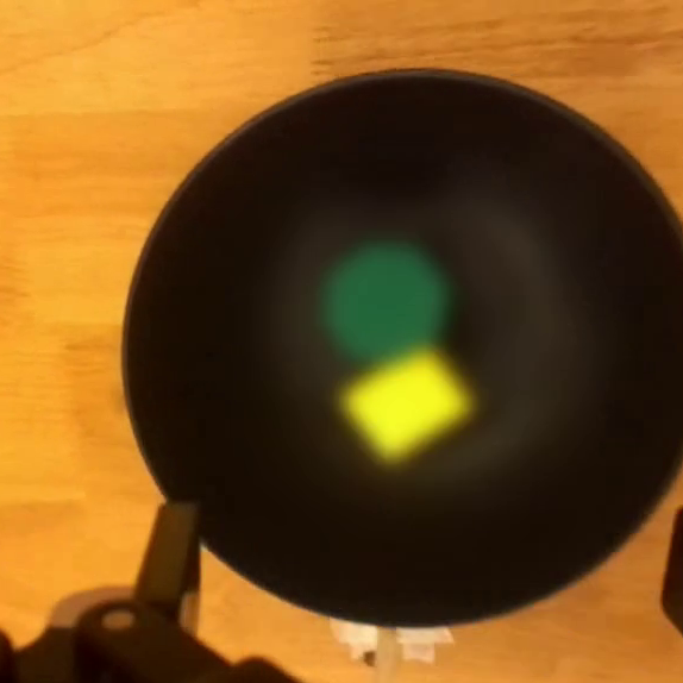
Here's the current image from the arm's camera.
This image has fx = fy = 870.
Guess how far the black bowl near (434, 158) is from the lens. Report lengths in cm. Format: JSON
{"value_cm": 28.3}

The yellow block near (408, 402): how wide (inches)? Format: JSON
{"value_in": 1.7}

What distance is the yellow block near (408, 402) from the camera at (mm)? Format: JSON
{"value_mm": 329}

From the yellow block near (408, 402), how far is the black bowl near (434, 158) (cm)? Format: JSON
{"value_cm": 9.0}

